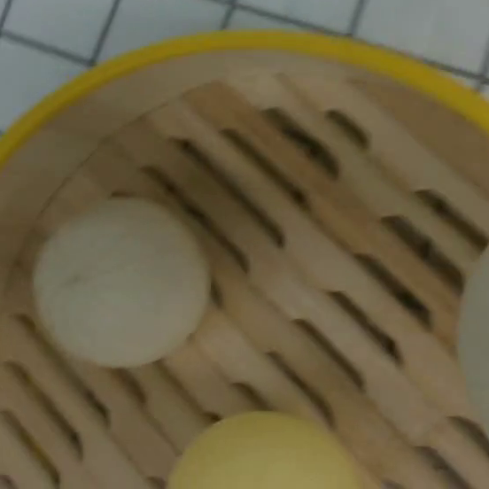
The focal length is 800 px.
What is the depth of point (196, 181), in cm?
25.7
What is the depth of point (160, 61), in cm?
22.8
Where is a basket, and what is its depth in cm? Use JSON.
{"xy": [343, 173], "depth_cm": 24.2}
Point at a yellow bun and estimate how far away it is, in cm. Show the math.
Location: (264, 450)
Opposite edges: (186, 450), (345, 450)
Span in the image = 345 − 186 = 159 px
Real span ≈ 4.4 cm
Distance from the camera = focal length × real span ÷ span in the image = 800 × 4.4 ÷ 159 = 22.1 cm
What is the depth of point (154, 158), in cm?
26.2
